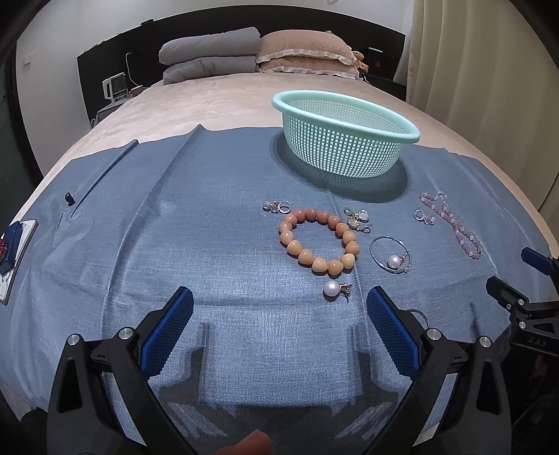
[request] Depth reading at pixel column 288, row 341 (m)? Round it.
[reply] 0.13
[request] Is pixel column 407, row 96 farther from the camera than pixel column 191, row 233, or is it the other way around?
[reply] pixel column 407, row 96
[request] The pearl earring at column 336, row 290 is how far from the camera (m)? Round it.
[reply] 0.15
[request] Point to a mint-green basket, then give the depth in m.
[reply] column 344, row 136, 0.20m
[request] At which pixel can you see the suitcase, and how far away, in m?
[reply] No suitcase in view
